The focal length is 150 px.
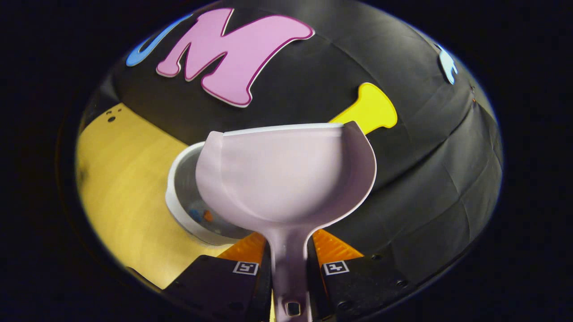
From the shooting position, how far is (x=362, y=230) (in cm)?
51.2

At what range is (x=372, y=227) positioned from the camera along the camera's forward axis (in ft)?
1.617

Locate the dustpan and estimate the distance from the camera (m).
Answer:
(286,179), 0.172 m

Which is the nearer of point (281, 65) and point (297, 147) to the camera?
point (297, 147)

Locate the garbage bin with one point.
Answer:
(188,214)

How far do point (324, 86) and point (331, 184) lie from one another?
23.3 cm

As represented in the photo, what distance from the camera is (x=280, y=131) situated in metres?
0.188

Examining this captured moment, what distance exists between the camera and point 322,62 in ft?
0.696

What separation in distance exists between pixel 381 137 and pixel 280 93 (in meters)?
0.296

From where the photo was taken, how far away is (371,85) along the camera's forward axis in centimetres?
23.0

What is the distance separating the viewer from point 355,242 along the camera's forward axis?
20.51 inches

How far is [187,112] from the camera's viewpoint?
0.307 meters

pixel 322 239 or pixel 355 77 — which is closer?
pixel 322 239

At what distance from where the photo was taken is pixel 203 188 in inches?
5.34

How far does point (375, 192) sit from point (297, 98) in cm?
48.3

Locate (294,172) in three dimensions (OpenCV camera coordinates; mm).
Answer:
(9, 11, 173)

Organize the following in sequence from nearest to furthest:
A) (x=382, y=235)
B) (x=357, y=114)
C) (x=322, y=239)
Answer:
(x=322, y=239), (x=357, y=114), (x=382, y=235)

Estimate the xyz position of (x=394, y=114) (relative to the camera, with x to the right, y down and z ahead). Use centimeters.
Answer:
(27.5, -14.6, 27.1)

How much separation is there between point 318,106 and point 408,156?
1.242 ft
